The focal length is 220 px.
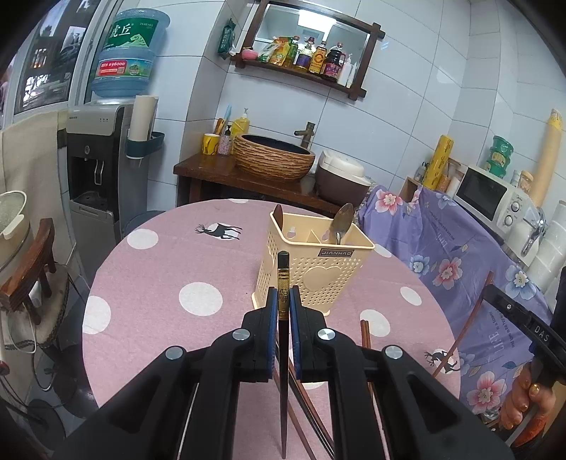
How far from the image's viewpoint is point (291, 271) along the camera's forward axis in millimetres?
264

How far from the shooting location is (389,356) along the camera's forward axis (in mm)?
61

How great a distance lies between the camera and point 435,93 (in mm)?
934

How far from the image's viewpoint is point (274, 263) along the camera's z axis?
0.263 meters

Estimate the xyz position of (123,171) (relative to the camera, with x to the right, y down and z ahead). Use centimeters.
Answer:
(-61.3, -25.1, 63.6)

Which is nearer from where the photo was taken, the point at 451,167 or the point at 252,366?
the point at 252,366

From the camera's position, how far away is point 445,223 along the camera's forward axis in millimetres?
876

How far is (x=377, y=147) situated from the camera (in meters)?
1.179

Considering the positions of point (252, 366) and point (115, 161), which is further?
point (115, 161)

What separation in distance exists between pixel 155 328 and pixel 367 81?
56.45 inches

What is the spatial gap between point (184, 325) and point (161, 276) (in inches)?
4.18

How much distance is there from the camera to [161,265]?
34.3 centimetres

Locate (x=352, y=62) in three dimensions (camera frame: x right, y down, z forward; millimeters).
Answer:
(400, -1011, 900)

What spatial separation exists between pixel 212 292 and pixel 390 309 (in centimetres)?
36.8

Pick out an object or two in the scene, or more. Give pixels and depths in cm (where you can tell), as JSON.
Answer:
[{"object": "water dispenser", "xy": [95, 170]}, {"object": "rice cooker", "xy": [341, 176], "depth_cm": 79.3}, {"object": "round table", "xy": [159, 276], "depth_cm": 32.2}, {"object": "dark brown utensil", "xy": [278, 214], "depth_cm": 27.9}, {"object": "cream perforated utensil holder", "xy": [318, 272], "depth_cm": 27.9}, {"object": "metal spoon", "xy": [342, 219], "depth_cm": 32.1}]

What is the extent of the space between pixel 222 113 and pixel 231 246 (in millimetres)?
994

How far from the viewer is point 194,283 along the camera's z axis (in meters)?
0.337

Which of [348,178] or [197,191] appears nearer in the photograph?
[348,178]
